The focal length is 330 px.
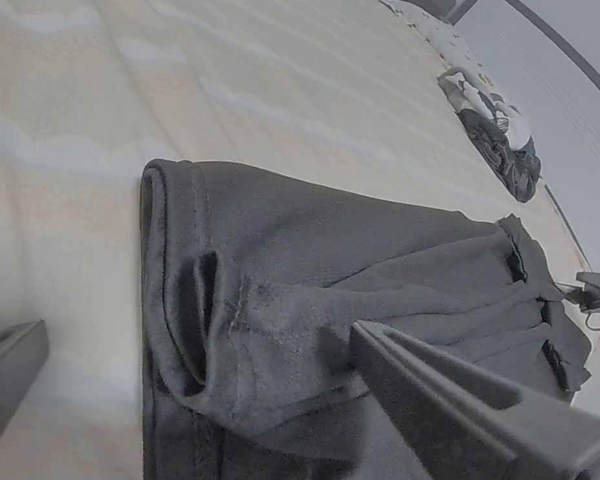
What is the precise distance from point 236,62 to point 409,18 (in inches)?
56.43

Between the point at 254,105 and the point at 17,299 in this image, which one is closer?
the point at 17,299

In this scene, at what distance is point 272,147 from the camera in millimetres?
180

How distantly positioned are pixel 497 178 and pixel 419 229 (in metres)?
0.542

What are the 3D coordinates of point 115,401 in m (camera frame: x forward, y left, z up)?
(0.080, 0.047, -0.047)

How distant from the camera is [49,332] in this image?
0.074 metres

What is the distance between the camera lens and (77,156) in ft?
0.322

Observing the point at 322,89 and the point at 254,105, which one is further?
the point at 322,89

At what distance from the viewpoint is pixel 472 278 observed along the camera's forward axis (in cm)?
26.5

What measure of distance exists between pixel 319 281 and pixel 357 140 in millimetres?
148

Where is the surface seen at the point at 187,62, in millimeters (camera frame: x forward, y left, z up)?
(162, 59, 99)

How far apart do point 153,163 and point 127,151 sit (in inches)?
0.54

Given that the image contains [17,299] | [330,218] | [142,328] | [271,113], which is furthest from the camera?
[271,113]

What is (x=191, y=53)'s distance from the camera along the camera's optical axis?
0.562ft

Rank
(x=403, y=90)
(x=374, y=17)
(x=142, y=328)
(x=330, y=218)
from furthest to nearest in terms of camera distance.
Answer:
(x=374, y=17) → (x=403, y=90) → (x=330, y=218) → (x=142, y=328)

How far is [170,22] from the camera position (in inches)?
6.81

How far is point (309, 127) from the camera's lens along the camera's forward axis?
220mm

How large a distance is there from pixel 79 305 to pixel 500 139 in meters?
0.758

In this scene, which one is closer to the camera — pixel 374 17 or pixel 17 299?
pixel 17 299

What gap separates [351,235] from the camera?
0.586 feet

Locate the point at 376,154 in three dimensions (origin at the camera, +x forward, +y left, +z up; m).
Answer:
(0.273, -0.064, 0.067)

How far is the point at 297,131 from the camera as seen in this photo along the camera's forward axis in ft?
0.679
